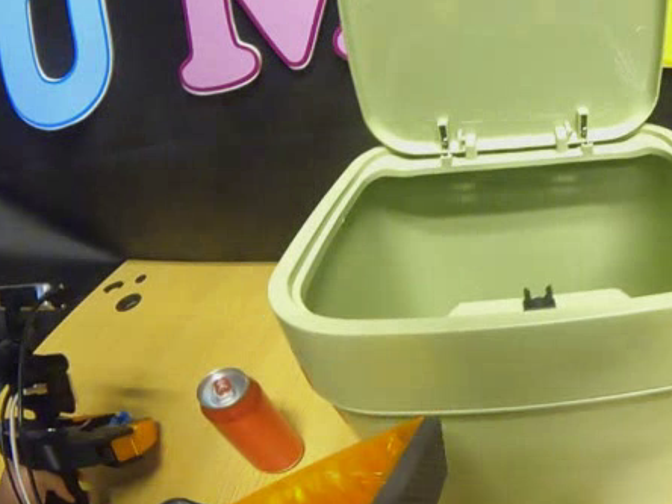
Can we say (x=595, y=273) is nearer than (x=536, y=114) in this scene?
No

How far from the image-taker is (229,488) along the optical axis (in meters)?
0.451

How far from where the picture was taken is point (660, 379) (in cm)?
13.0

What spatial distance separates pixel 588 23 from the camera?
0.722 ft

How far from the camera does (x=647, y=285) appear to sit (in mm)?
290

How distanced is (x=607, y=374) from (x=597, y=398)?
0.014 meters

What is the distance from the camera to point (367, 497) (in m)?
0.105

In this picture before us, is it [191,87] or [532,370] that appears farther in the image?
[191,87]

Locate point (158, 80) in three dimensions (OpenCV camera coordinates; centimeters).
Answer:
(-26.1, -23.4, 58.1)

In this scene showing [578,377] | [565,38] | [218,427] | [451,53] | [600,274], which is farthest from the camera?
[218,427]

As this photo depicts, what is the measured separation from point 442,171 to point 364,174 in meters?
0.051

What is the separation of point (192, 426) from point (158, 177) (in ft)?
1.325

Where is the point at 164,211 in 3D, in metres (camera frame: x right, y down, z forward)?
(-0.302, -0.068, 0.789)

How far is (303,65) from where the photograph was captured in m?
0.507

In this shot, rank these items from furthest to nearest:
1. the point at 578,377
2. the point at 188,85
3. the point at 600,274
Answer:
the point at 188,85 → the point at 600,274 → the point at 578,377

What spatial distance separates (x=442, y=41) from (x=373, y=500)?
26.2 centimetres

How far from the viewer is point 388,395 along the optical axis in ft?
0.539

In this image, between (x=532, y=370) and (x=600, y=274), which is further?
(x=600, y=274)

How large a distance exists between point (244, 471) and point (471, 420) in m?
0.393

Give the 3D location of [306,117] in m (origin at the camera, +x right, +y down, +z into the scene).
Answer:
(-0.044, -0.174, 0.559)

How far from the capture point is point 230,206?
73.1 cm

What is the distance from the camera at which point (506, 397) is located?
15.0 cm

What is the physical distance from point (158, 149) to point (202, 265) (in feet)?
0.995
